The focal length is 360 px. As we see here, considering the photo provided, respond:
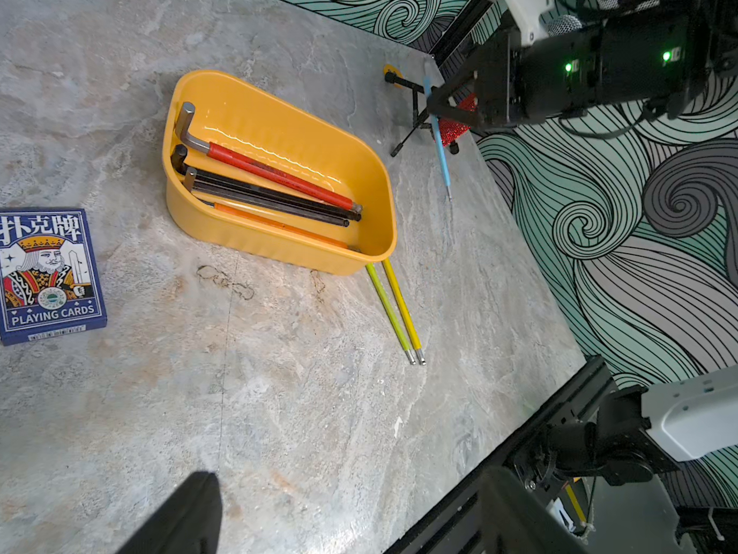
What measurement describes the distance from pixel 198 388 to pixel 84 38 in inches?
13.70

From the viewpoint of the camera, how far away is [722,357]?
0.619 m

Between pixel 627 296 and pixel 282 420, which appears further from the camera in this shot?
pixel 627 296

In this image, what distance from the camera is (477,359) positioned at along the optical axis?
508 millimetres

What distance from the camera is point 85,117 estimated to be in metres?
0.320

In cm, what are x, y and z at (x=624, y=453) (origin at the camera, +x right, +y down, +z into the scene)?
(29.1, 19.0, 42.5)

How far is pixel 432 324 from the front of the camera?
0.483m

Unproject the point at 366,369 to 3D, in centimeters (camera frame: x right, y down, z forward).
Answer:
(-0.4, 9.6, 39.4)

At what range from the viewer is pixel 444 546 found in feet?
1.220

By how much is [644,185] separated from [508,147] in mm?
253

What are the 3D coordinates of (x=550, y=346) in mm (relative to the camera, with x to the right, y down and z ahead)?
(314, 113, 643)

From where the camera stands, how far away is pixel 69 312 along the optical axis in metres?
0.244

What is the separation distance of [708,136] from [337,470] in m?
0.725

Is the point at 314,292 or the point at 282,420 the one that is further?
the point at 314,292

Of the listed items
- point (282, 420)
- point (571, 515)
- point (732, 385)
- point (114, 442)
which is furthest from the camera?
point (571, 515)

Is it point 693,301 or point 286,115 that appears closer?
point 286,115

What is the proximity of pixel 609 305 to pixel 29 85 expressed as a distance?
0.890 meters

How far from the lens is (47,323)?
235 mm

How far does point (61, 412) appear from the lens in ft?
0.769

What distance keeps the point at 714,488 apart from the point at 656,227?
17.20 inches

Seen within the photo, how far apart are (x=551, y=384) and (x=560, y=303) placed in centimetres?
23.3

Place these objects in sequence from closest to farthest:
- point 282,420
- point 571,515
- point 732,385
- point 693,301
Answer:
1. point 282,420
2. point 732,385
3. point 571,515
4. point 693,301

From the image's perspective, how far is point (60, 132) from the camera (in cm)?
30.2
